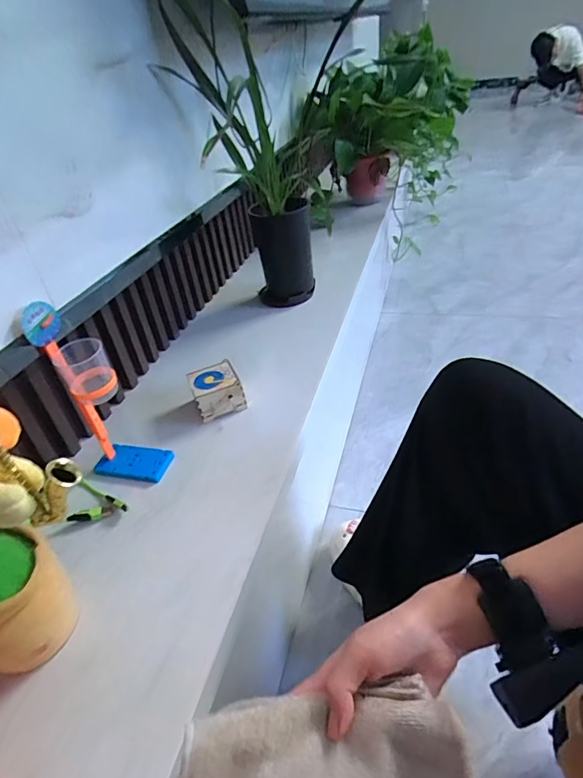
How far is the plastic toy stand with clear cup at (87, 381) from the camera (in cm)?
55.7
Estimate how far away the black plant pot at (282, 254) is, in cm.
94.7
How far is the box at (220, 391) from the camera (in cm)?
70.2
